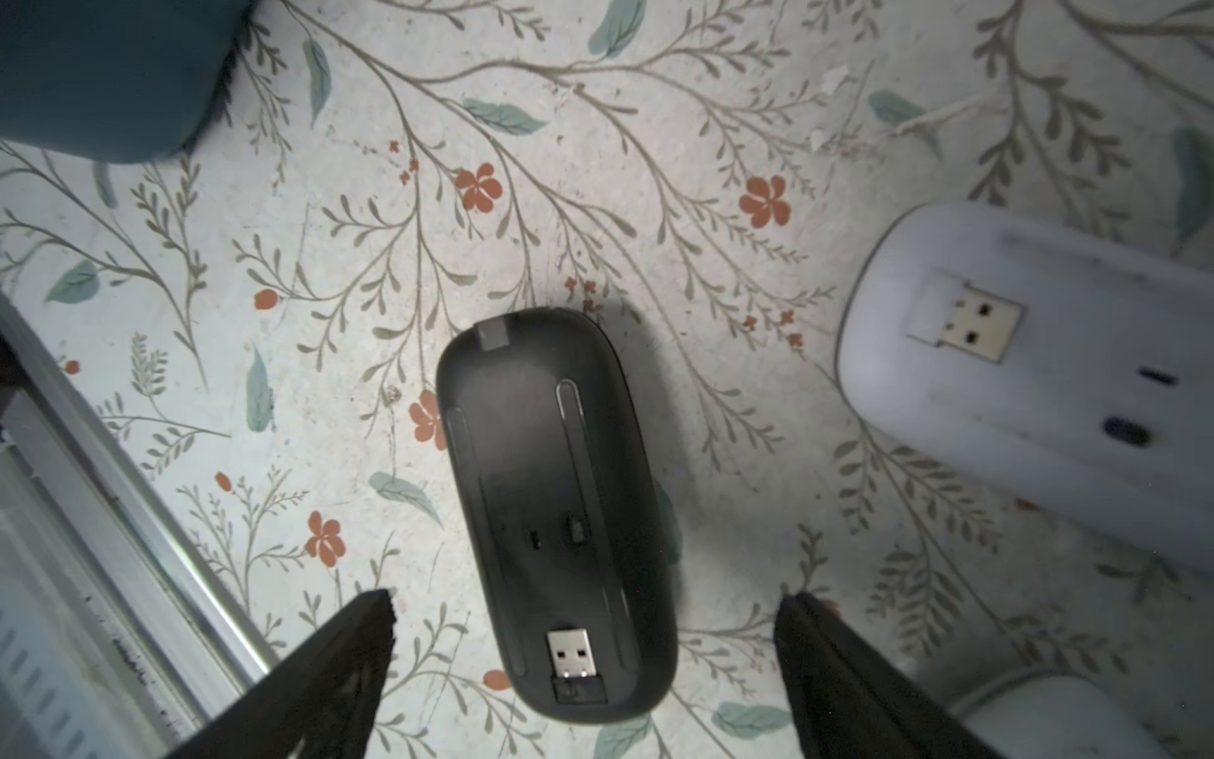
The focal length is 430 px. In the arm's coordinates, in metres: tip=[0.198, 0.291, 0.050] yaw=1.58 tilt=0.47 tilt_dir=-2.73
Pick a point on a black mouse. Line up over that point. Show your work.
Black mouse: at (557, 513)
Where the gripper would land: (601, 585)
Gap right in the image ≈ -0.011 m
Gap up in the image ≈ 0.017 m
Image right, in the arm's axes = (cos(yaw), sin(yaw)) = (cos(1.58), sin(1.58)) = (-0.009, 1.000)
Image up, in the arm's axes = (-sin(yaw), cos(yaw)) = (-1.000, -0.009)
Move = gap right · image right + gap up · image up = -0.011 · (-0.009, 1.000) + 0.017 · (-1.000, -0.009) = (-0.017, -0.011) m
New position = tip + move = (0.198, 0.291) + (-0.017, -0.011) = (0.181, 0.280) m
Length of the move = √((-0.017)² + (-0.011)²) = 0.02025 m
Lined up already (within 0.02 m)? 0.02025 ≥ 0.02, so no
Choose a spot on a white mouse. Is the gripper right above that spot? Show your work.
White mouse: at (1025, 406)
Where the gripper would land: (601, 585)
Gap right in the image ≈ 0.090 m
Gap up in the image ≈ 0.045 m
Image right, in the arm's axes = (cos(yaw), sin(yaw)) = (cos(1.58), sin(1.58)) = (-0.009, 1.000)
Image up, in the arm's axes = (-sin(yaw), cos(yaw)) = (-1.000, -0.009)
Move = gap right · image right + gap up · image up = 0.090 · (-0.009, 1.000) + 0.045 · (-1.000, -0.009) = (-0.046, 0.090) m
New position = tip + move = (0.198, 0.291) + (-0.046, 0.090) = (0.152, 0.381) m
Length of the move = √((-0.046)² + 0.090²) = 0.101 m
Lined up (within 0.02 m)? 0.101 ≥ 0.02, so no
